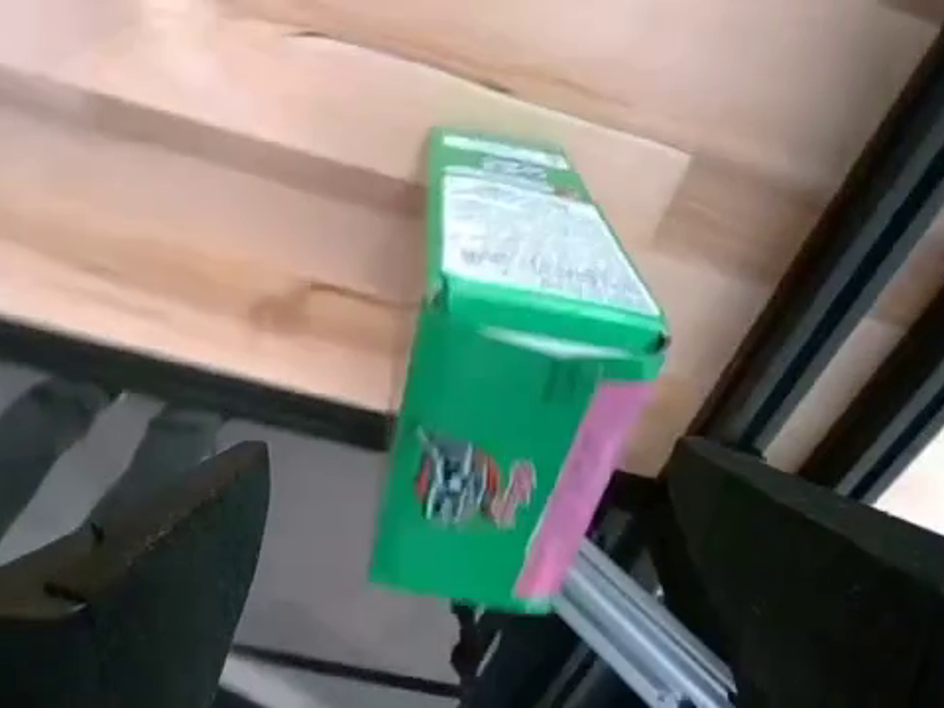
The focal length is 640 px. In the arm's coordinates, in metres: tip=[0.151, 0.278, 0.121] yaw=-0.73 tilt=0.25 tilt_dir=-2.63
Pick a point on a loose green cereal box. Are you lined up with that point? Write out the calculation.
Loose green cereal box: at (533, 376)
Going straight down, the gripper lands at: (479, 443)
Gap right in the picture: about 0.009 m
Gap up in the picture: about 0.014 m
Picture right, in the arm's axes = (cos(yaw), sin(yaw)) = (cos(-0.73), sin(-0.73)) = (0.745, -0.667)
Picture up, in the arm's axes = (-sin(yaw), cos(yaw)) = (0.667, 0.745)
Move = gap right * picture right + gap up * picture up = 0.009 * (0.745, -0.667) + 0.014 * (0.667, 0.745) = (0.016, 0.004) m
Target = tip + move = (0.151, 0.278) + (0.016, 0.004) = (0.167, 0.282) m
Length of the move = sqrt(0.016^2 + 0.004^2) = 0.016 m
Lined up (within 0.02 m)? 0.016 < 0.02, so yes
